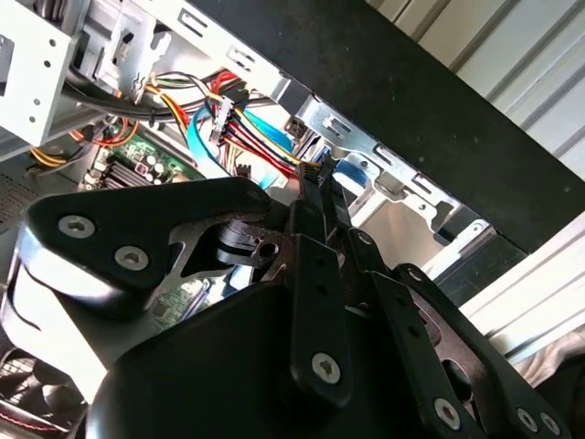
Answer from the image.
What's the camera depth reading for the point at column 455, row 340 in cm? 10.2 cm
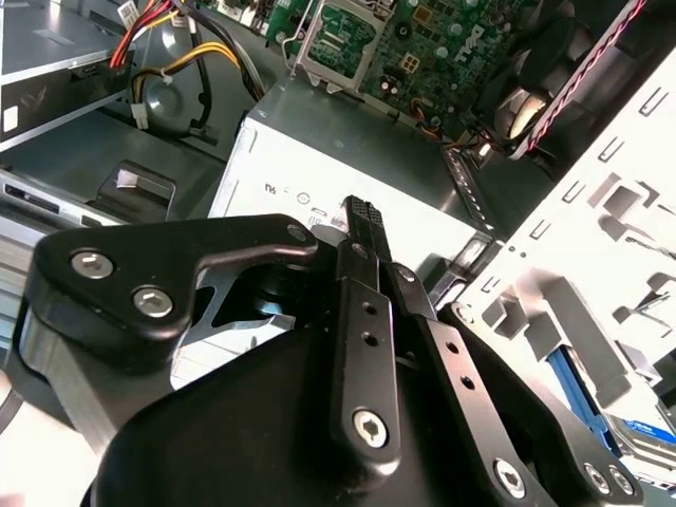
What's the camera depth reading for the point at column 184, row 258 in cm? 8.4 cm
